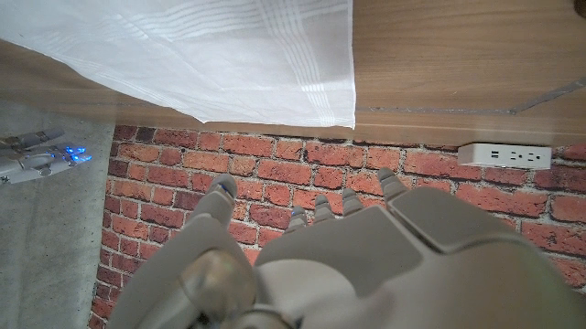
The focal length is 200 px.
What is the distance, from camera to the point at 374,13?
153mm

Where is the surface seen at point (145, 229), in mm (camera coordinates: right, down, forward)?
(-561, 217, 798)

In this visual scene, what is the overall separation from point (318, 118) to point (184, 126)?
52.1 centimetres

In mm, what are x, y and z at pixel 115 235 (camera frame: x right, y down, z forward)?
(-707, 248, 834)

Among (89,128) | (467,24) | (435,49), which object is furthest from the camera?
(89,128)

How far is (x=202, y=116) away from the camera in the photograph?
0.525m

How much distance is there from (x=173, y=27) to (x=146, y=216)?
806mm

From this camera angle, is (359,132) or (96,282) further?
(96,282)

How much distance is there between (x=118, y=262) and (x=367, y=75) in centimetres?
108.1

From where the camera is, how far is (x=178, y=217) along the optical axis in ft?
2.500

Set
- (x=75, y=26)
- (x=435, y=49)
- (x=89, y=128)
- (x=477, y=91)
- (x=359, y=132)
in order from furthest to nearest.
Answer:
1. (x=89, y=128)
2. (x=359, y=132)
3. (x=477, y=91)
4. (x=75, y=26)
5. (x=435, y=49)

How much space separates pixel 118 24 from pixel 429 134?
0.557 metres

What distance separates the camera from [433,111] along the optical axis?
0.326 m

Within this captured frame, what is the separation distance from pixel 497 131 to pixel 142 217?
3.545 ft

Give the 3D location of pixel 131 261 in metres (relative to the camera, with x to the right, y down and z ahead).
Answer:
(-0.628, 0.339, 0.814)

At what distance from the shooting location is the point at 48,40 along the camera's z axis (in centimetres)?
24.3

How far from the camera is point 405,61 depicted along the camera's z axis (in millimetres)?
206

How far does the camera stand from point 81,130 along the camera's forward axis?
0.820 metres

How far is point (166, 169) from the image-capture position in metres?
0.782

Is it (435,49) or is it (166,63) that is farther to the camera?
(166,63)

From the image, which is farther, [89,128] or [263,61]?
[89,128]

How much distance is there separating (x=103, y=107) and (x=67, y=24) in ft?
1.497

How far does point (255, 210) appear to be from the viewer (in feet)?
2.250
